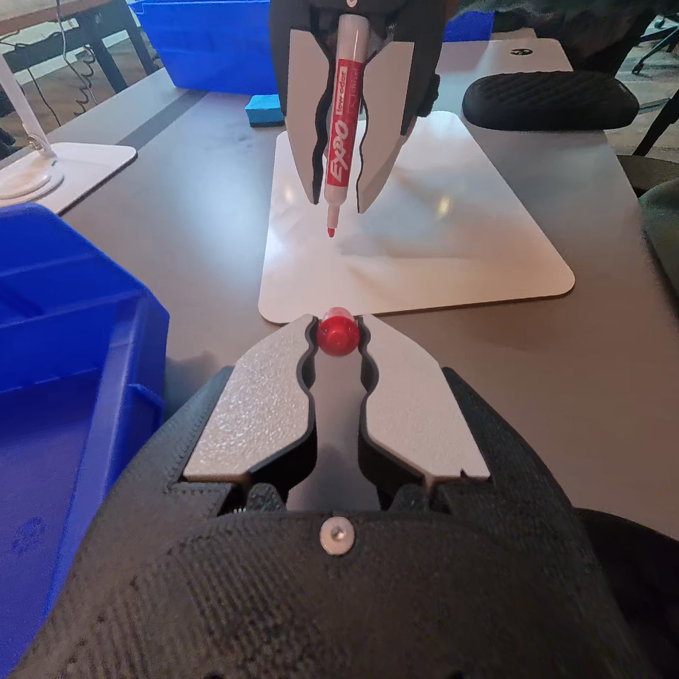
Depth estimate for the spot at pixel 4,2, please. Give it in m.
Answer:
1.310 m
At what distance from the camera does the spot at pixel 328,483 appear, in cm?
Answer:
14.8 cm
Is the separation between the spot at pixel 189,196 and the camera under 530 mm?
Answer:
yes
